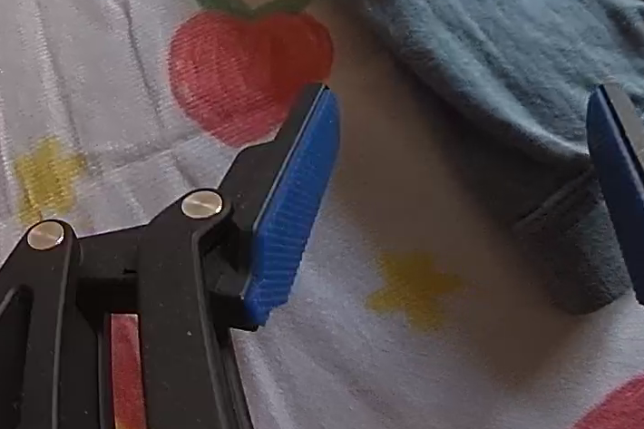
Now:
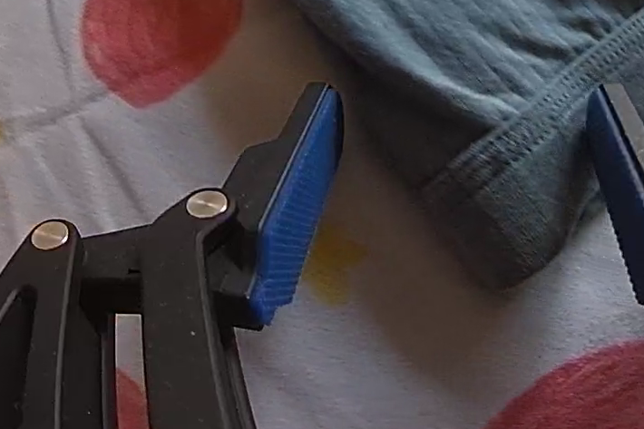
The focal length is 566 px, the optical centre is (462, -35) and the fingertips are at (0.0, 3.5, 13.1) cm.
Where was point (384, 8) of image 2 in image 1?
[479, 59]
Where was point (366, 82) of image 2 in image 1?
[466, 130]
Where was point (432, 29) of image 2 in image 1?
[524, 79]
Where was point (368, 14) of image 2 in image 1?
[466, 64]
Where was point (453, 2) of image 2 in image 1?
[543, 53]
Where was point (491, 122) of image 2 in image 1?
[581, 165]
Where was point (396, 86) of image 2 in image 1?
[496, 134]
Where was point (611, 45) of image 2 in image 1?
out of view
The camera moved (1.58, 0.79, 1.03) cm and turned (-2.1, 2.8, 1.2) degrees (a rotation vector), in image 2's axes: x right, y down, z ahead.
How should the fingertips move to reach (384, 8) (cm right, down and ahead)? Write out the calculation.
Same point in image 1: (479, 59)
Lens distortion: small
Corrected for the turn = (479, 59) rotated by (2.1, -2.8, -1.2) degrees = (453, 38)
Parallax in x = 453 - 384 = 69 px
Pixels from centre = 453 - 462 = -9 px
Depth = (focal length × move right - pixels from centre × move ahead) / parallax = (566 × 1.58 - (-9) × 1.03) / 69 = (894.28 - (-9.27)) / 69 = 903.55 / 69 = 13.1 cm
Right of the camera = (x - centre x) × depth / focal length = (384 - 462) × 13.1 / 566 = -1.8 cm
Down from the camera = (y - centre y) × depth / focal length = (8 - (-35)) × 13.1 / 566 = 1.0 cm
Offset = (right, down, depth) - fingertips = (-1.8, 1.0, 13.1) - (0.0, 3.5, 13.1) = (-1.8, -2.5, 0.0) cm
Between the fingers? no
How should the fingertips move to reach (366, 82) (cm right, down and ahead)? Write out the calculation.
Same point in image 1: (466, 130)
Lens distortion: small
Corrected for the turn = (466, 130) rotated by (2.1, -2.8, -1.2) degrees = (442, 108)
Parallax in x = 442 - 366 = 76 px
Pixels from centre = 442 - 462 = -20 px
Depth = (focal length × move right - pixels from centre × move ahead) / parallax = (566 × 1.58 - (-20) × 1.03) / 76 = (894.28 - (-20.6)) / 76 = 914.88 / 76 = 12.0 cm
Right of the camera = (x - centre x) × depth / focal length = (366 - 462) × 12.0 / 566 = -2.0 cm
Down from the camera = (y - centre y) × depth / focal length = (82 - (-35)) × 12.0 / 566 = 2.5 cm
Offset = (right, down, depth) - fingertips = (-2.0, 2.5, 12.0) - (0.0, 3.5, 13.1) = (-2.0, -1.0, -1.1) cm
Between the fingers? maybe
